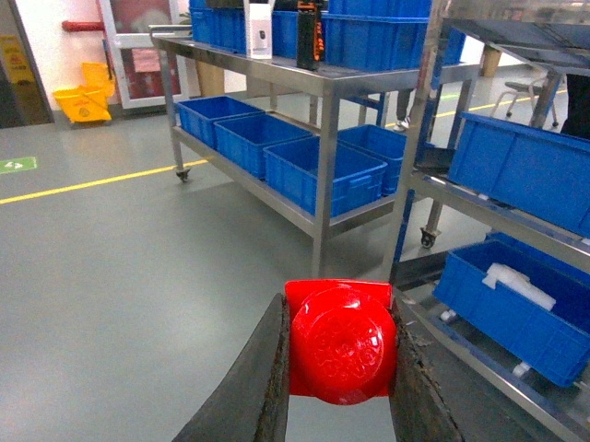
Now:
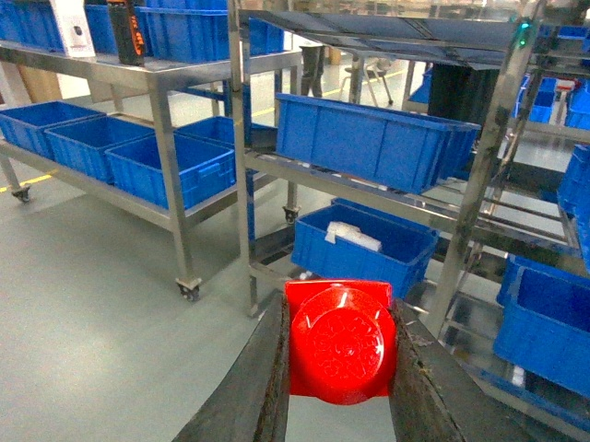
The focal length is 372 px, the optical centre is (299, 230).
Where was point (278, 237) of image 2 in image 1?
[418, 263]
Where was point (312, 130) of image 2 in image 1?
[501, 158]
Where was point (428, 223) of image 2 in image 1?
out of view
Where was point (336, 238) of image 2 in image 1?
[498, 283]
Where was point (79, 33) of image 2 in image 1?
[263, 37]
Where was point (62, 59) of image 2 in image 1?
[243, 60]
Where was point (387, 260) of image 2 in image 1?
[564, 325]
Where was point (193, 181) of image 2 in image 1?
[342, 191]
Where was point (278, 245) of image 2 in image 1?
[417, 272]
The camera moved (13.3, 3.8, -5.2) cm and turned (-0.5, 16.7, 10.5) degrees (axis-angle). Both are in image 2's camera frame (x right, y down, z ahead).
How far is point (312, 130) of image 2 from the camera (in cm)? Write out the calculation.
Match in image 1: (501, 158)
Lens distortion: small
With the camera's turn undone = (501, 158) rotated by (0.5, -16.7, -10.5) degrees = (363, 139)
Parallax in x = 363 − 312 = 51 px
Pixels from centre = 363 − 299 = 64 px
Depth = (focal length × move right − pixels from centre × move ahead) ÷ parallax = (372 × 13.3 − 64 × (-5.2)) ÷ 51 = (4947.6 − (-332.8)) ÷ 51 = 5280.4 ÷ 51 = 103.5 cm
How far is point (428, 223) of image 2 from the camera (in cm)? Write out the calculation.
Match in image 1: out of view, so can't triangulate
Depth by eye ≈ 86.1 cm
